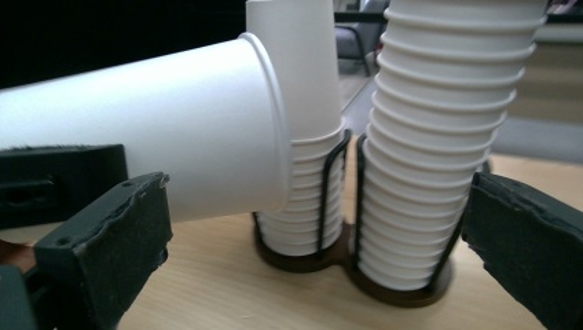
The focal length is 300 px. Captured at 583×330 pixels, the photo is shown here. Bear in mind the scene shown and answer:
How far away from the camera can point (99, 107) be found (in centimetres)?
10.7

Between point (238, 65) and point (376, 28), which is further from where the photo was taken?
point (376, 28)

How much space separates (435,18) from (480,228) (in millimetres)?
127

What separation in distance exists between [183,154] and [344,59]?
3.608m

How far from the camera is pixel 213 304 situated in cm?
26.9

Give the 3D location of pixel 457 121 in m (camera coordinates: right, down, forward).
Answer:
(0.100, -0.026, 0.177)

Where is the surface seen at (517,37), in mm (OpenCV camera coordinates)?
(121, -68, 157)

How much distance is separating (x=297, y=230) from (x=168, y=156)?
18.8 cm

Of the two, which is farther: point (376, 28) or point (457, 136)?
point (376, 28)

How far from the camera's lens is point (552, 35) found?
3.947ft

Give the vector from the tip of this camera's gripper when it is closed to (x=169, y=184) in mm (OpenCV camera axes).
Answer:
(-54, -1, 0)

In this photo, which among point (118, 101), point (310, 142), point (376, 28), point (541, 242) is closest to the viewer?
point (541, 242)

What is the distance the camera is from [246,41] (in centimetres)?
13.0

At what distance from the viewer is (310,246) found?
28.9cm

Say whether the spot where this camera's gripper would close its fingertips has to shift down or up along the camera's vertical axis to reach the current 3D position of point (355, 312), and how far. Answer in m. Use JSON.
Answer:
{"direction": "down", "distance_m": 0.120}

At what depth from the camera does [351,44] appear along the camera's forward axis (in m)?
3.206

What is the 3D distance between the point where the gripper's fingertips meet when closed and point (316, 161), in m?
0.131

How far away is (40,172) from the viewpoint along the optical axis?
0.292ft

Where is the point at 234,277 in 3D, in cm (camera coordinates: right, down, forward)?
(-5.5, 11.1, 29.5)

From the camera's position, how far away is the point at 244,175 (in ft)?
0.390

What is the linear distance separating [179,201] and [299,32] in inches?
5.69

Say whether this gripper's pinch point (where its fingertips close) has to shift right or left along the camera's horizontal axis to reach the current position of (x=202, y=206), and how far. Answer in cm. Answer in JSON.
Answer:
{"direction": "left", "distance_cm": 4.5}

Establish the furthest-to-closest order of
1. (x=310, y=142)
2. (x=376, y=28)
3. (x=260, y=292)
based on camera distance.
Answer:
(x=376, y=28) > (x=260, y=292) > (x=310, y=142)

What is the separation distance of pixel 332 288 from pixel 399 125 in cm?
16.8

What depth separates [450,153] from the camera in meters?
0.187

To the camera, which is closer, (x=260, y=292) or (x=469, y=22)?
(x=469, y=22)
